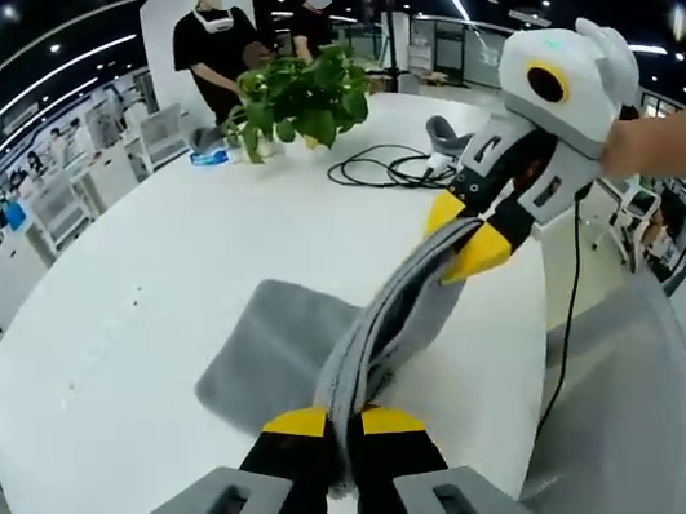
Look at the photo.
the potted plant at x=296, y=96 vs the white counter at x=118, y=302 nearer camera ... The white counter.
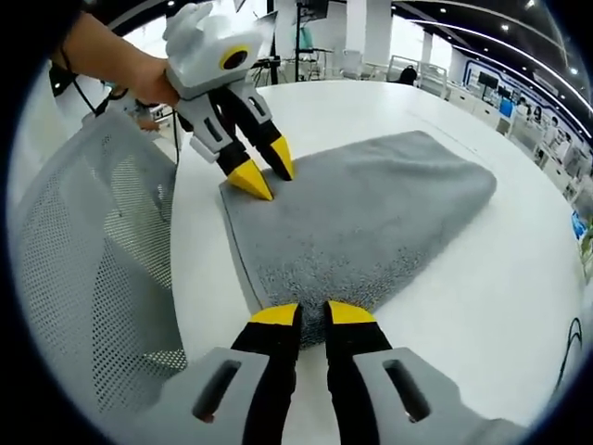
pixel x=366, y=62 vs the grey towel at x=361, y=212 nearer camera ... The grey towel at x=361, y=212.
